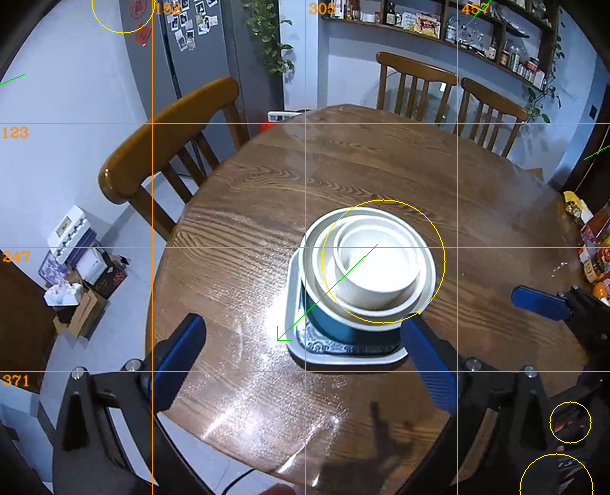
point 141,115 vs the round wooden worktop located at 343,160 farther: point 141,115
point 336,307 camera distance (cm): 19
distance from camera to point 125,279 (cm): 107
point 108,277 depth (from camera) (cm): 97
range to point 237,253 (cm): 31
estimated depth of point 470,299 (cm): 26
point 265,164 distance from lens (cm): 42
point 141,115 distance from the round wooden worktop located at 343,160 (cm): 162
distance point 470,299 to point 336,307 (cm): 21
